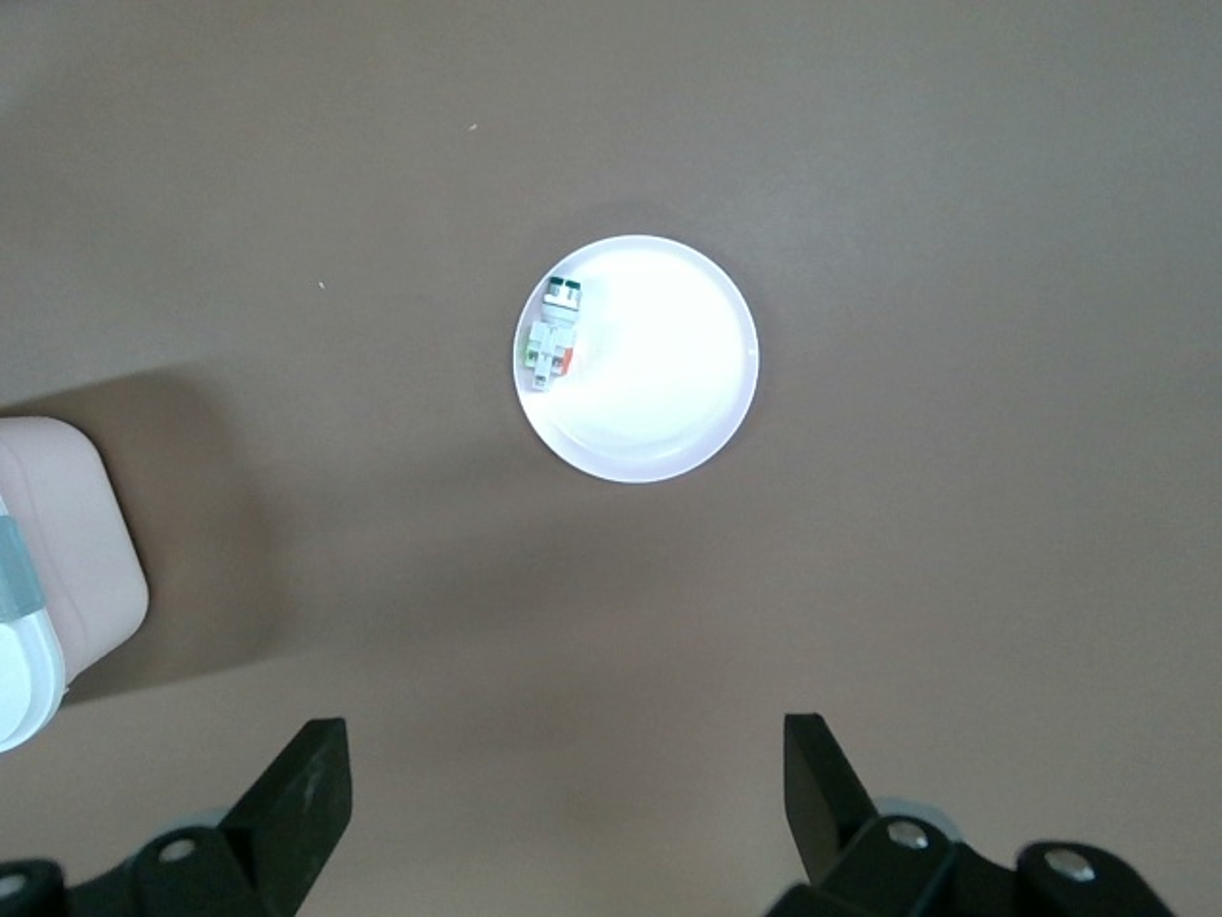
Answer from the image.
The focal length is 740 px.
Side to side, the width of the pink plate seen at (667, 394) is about 0.184 metres.
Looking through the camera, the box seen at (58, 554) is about 0.518 metres away.
